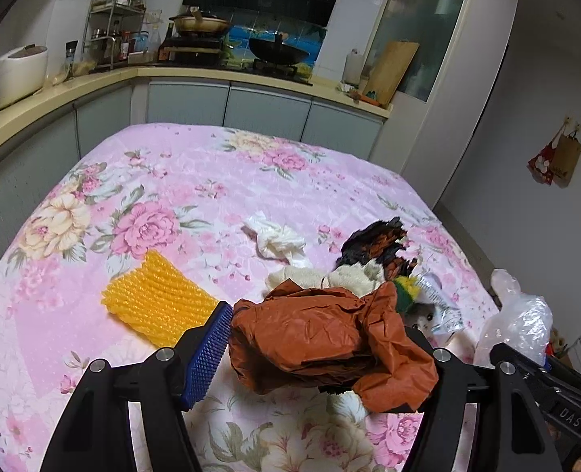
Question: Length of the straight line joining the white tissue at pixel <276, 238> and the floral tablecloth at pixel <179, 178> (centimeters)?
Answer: about 17.0 centimeters

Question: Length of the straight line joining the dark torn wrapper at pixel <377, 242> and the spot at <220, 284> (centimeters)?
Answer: about 14.4 centimeters

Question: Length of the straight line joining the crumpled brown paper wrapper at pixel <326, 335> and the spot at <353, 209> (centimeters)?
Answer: about 29.2 centimeters

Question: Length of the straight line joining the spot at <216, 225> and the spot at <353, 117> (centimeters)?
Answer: about 102.9 centimeters

